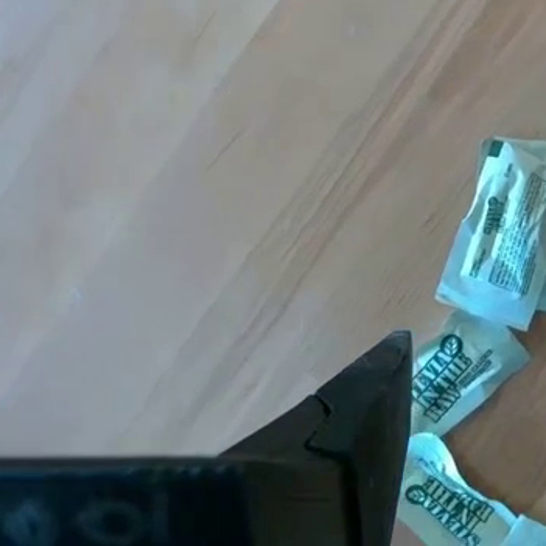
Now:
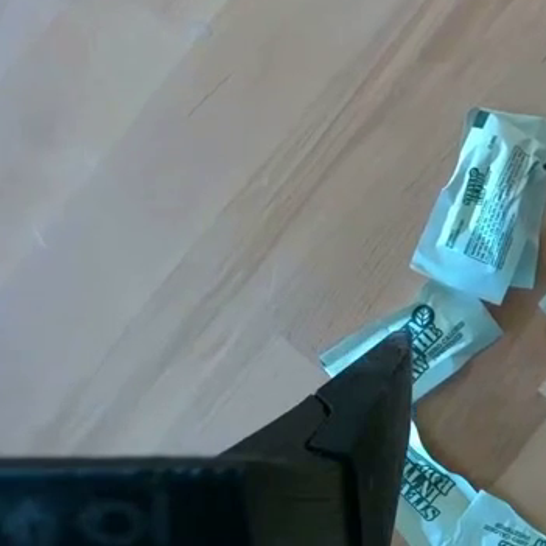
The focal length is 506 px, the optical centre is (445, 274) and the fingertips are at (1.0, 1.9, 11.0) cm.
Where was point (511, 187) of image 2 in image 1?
[530, 214]
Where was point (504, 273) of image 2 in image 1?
[529, 298]
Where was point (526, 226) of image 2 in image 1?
out of view
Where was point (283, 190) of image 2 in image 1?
[305, 232]
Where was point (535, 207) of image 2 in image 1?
out of view
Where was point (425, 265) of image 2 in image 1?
[450, 295]
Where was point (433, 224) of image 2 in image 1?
[455, 255]
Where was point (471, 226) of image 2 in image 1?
[493, 255]
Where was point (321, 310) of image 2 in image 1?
[349, 346]
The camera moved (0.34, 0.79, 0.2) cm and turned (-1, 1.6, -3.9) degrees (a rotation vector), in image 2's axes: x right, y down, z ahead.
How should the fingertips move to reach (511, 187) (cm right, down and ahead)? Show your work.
Same point in image 1: (530, 214)
Lens distortion: small
With the camera's turn undone = (530, 214) rotated by (1, -1.6, 3.9) degrees = (520, 211)
Parallax in y = 211 − 187 = 24 px
Pixels from centre = 211 − 274 = -63 px
Depth = (focal length × move down − pixels from centre × move ahead) / parallax = (506 × 0.79 − (-63) × 0.2) / 24 = (399.74 − (-12.6)) / 24 = 412.34 / 24 = 17.2 cm
Right of the camera = (x − centre x) × depth / focal length = (511 − 445) × 17.2 / 506 = 2.2 cm
Down from the camera = (y − centre y) × depth / focal length = (187 − 274) × 17.2 / 506 = -3.0 cm
From the fingertips = (right, down, depth) − fingertips = (2.2, -3.0, 17.2) − (1.0, 1.9, 11.0) = (1.2, -4.9, 6.2) cm
Between the fingers? no
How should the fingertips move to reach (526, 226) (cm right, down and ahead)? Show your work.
Same point in image 1: out of view, so can't triangulate
Depth ≈ 17.7 cm
Right of the camera = (x − centre x) × depth / focal length = (526 − 445) × 17.7 / 506 = 2.8 cm
Down from the camera = (y − centre y) × depth / focal length = (226 − 274) × 17.7 / 506 = -1.7 cm
From the fingertips = (right, down, depth) − fingertips = (2.8, -1.7, 17.7) − (1.0, 1.9, 11.0) = (1.8, -3.6, 6.7) cm
Between the fingers? no
